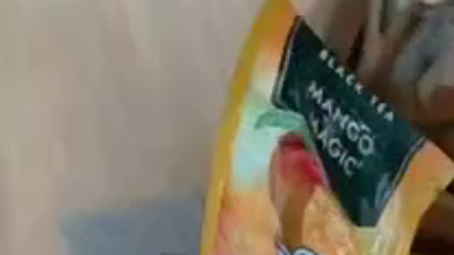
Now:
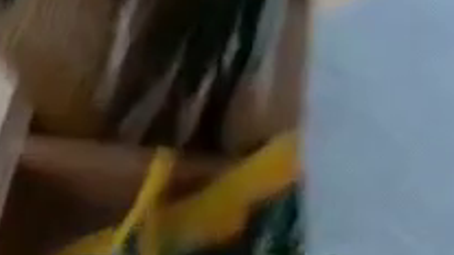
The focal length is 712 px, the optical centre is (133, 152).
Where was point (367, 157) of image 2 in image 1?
out of view
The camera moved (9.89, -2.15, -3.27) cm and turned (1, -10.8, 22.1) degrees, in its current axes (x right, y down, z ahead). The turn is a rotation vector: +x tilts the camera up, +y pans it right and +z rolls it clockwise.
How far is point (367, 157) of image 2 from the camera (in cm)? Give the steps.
In image 1: out of view, so can't triangulate
Depth by eye ~ 22.8 cm
